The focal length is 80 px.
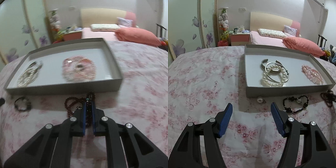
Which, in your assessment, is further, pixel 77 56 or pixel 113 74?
pixel 77 56

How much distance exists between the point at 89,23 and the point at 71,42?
75.28 inches

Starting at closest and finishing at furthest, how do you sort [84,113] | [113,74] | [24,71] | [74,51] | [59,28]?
1. [84,113]
2. [113,74]
3. [24,71]
4. [74,51]
5. [59,28]

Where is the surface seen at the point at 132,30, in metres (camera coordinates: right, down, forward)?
(0.689, -0.783, 0.786)

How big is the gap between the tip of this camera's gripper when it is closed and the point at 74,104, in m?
0.027

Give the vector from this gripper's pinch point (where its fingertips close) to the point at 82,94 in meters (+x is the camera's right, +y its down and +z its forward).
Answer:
(-0.011, -0.018, 0.020)

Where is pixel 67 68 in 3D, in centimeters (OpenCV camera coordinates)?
(-4.2, -3.9, 18.9)

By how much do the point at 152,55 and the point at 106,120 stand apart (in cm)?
33.7

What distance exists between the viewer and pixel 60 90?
13.9cm

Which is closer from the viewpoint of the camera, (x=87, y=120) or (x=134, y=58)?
(x=87, y=120)

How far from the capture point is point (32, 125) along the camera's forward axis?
11.5 centimetres

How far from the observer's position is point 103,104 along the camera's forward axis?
0.427 ft

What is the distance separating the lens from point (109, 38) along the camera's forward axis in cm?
109.9

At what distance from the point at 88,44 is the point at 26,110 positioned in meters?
0.280

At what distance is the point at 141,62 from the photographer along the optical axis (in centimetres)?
19.1

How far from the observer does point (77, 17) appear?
59.04 inches

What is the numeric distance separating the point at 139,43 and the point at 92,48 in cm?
102.1

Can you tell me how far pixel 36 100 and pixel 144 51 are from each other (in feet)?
1.339

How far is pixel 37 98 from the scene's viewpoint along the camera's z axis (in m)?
0.155

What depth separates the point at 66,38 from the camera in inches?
66.22

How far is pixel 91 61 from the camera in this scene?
18.5cm

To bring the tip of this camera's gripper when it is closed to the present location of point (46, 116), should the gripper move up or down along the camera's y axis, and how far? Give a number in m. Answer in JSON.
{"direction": "down", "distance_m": 0.022}

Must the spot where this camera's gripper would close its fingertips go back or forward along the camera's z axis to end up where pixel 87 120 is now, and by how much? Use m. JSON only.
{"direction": "back", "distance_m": 0.020}

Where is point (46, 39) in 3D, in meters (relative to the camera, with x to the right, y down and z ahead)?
(-0.950, -1.106, 1.595)

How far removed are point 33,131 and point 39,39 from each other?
180.0 centimetres

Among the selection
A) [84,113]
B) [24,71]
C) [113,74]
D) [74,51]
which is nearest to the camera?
[84,113]

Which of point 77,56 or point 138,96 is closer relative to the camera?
point 138,96
